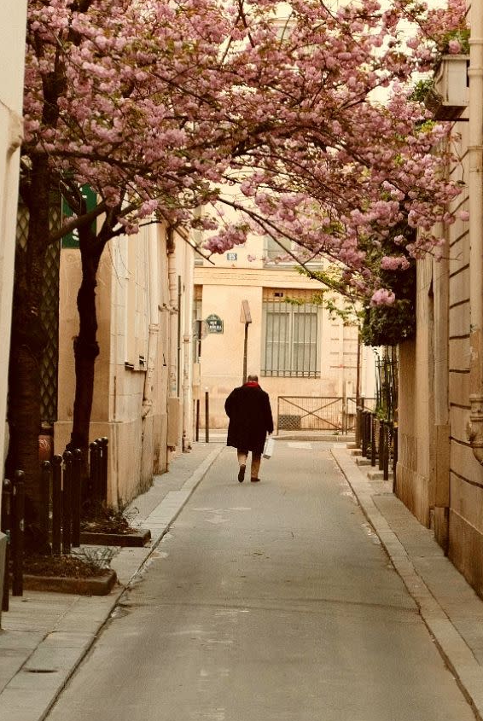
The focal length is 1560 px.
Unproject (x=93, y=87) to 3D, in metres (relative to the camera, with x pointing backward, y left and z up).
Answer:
(-13.05, 1.24, 2.28)

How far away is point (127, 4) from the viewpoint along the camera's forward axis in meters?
14.0

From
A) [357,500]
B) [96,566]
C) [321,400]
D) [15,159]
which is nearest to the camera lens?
[15,159]

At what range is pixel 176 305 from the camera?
31.6 meters

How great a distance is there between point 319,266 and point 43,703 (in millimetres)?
38759

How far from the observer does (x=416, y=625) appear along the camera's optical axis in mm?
11734

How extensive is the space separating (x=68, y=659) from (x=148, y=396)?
1423 cm

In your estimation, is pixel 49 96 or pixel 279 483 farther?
pixel 279 483

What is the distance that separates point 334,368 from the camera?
155 feet

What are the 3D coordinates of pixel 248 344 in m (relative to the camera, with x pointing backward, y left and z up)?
(-47.50, -0.22, 0.49)

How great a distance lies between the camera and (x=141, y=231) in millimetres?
22743

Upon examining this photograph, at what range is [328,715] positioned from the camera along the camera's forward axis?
8.33 meters

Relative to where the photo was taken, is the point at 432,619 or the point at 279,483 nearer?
the point at 432,619

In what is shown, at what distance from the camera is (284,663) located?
32.3 ft

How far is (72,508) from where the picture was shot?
14680 mm

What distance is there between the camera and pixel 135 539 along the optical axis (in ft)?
52.0

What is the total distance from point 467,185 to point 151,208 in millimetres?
3193

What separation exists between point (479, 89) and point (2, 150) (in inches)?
188

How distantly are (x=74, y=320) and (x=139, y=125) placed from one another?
5.31 meters

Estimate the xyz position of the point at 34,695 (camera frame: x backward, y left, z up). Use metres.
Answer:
(-8.54, 1.13, -1.84)

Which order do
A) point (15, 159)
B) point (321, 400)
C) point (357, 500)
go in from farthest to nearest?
point (321, 400), point (357, 500), point (15, 159)

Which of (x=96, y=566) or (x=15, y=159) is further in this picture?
(x=96, y=566)

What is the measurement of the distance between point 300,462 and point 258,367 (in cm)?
1752
